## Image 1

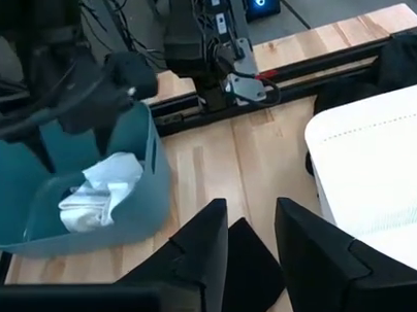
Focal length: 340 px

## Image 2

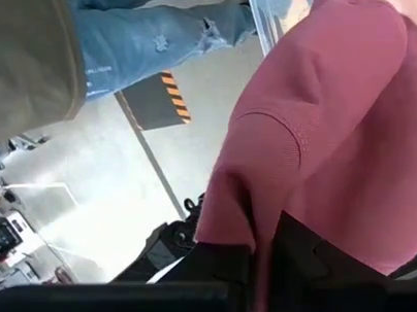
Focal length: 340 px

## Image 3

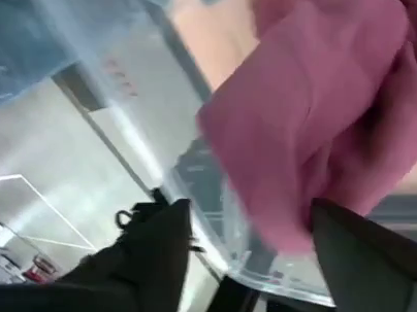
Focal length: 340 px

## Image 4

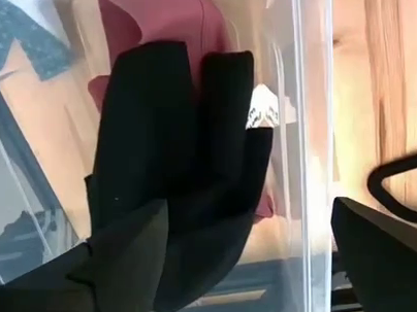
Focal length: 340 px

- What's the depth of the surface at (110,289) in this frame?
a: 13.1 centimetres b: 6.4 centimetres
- b: 6.4 centimetres
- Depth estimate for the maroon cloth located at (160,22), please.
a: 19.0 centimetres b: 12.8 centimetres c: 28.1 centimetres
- a: 19.0 centimetres
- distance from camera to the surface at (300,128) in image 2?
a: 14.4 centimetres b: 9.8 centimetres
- b: 9.8 centimetres
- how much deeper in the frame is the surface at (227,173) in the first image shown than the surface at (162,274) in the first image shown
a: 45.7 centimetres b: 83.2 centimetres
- a: 45.7 centimetres
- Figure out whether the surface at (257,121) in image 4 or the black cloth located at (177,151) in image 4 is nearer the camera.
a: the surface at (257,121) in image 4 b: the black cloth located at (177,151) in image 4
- b: the black cloth located at (177,151) in image 4
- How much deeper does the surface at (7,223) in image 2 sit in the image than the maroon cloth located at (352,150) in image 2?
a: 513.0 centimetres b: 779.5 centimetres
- a: 513.0 centimetres
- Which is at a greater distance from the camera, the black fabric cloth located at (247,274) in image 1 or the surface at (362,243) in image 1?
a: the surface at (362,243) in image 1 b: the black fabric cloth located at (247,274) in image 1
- b: the black fabric cloth located at (247,274) in image 1
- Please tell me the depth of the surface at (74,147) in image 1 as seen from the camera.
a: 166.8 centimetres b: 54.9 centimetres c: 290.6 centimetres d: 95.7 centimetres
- b: 54.9 centimetres
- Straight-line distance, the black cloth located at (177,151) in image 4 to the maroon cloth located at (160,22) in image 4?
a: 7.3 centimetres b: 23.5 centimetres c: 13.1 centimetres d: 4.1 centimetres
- a: 7.3 centimetres
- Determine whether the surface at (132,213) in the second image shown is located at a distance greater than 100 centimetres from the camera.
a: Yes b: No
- a: Yes
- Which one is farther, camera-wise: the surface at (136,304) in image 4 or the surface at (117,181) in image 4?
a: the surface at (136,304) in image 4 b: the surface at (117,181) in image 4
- b: the surface at (117,181) in image 4
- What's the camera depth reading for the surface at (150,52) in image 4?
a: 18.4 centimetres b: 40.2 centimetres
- a: 18.4 centimetres
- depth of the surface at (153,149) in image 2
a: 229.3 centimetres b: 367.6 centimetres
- a: 229.3 centimetres
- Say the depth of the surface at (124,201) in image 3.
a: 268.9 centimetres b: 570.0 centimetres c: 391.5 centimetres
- a: 268.9 centimetres
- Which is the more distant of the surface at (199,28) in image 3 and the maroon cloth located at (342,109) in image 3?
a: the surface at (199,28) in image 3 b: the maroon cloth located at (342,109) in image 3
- a: the surface at (199,28) in image 3
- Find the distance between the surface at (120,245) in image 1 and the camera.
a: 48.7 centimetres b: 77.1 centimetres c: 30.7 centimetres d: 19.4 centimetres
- a: 48.7 centimetres
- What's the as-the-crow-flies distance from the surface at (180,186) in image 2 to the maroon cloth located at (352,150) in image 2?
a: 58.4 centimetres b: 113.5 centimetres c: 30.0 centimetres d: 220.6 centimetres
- d: 220.6 centimetres
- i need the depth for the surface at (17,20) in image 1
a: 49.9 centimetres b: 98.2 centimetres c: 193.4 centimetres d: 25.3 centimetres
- d: 25.3 centimetres
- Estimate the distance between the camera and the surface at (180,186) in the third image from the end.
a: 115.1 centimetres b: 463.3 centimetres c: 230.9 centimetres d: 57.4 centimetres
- c: 230.9 centimetres
